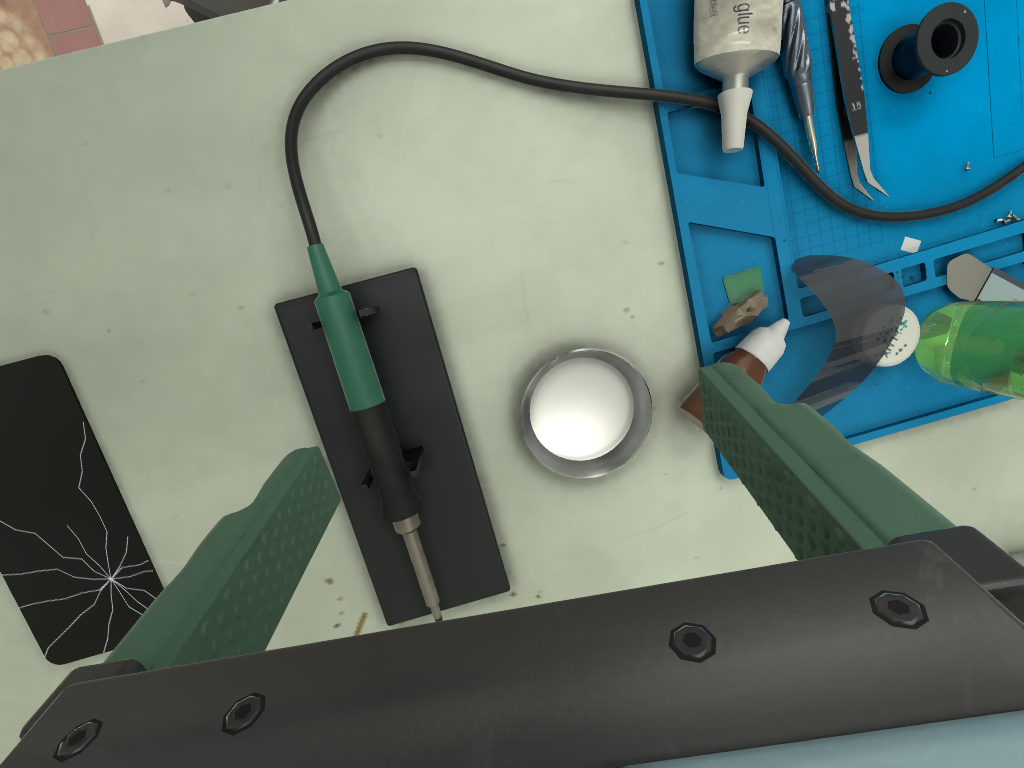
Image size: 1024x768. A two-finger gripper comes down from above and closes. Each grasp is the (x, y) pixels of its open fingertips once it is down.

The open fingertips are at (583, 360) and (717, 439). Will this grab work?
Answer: No

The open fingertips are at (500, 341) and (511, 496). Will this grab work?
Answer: No

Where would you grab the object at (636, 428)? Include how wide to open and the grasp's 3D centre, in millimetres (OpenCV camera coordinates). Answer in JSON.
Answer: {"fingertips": [[521, 465], [645, 352]], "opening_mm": 90, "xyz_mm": [38, 14, 278]}

